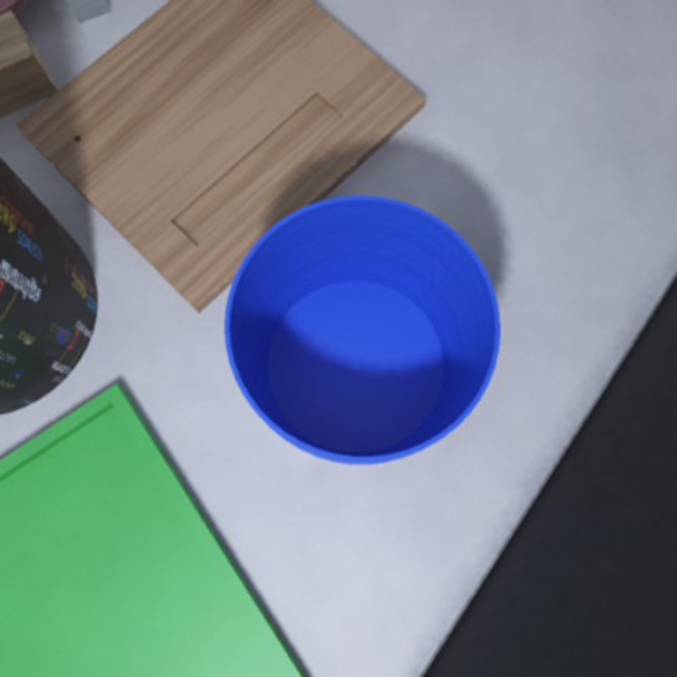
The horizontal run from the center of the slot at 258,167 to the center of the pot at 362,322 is 5in.
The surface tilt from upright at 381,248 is 6°.
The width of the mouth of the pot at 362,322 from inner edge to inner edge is 5in.
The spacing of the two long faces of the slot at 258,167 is 1in.
